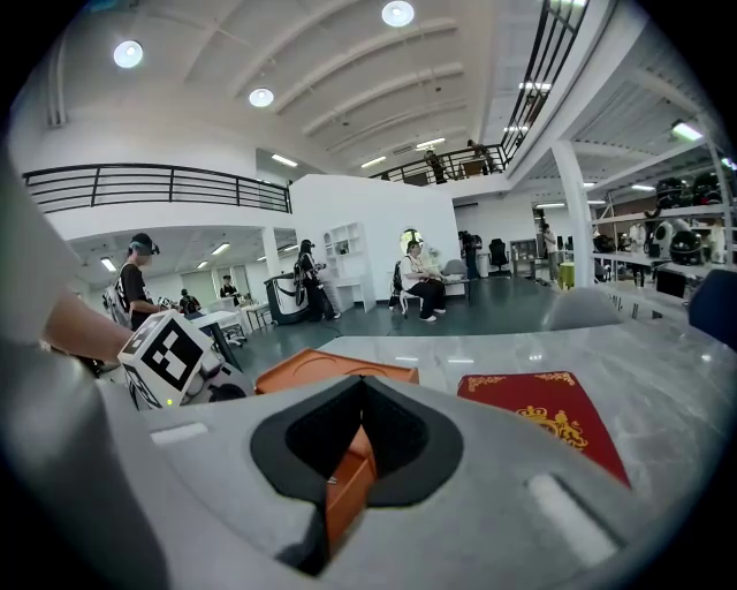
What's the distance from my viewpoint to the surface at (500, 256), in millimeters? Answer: approx. 4208 mm
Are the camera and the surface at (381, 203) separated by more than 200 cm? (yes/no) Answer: yes
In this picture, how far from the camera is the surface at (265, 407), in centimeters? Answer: approx. 6.2 cm
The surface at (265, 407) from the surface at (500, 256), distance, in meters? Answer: approx. 5.773 m
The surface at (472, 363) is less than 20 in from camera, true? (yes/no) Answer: yes
